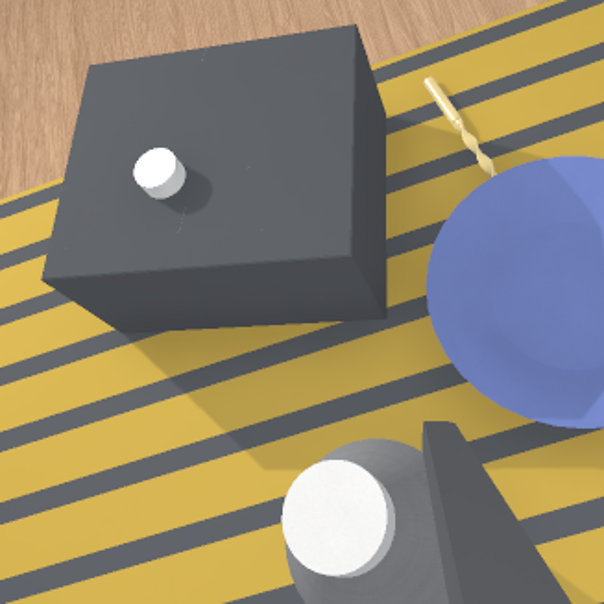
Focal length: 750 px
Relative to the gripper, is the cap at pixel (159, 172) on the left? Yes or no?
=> Yes
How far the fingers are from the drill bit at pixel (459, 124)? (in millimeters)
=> 380 millimeters
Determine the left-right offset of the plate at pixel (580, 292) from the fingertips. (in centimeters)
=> 16.5 centimeters to the right
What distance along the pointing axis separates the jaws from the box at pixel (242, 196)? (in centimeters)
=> 26.0 centimeters
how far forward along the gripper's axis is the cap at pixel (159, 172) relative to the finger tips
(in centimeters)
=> 27.1 centimeters
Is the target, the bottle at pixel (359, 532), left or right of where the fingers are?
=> Right
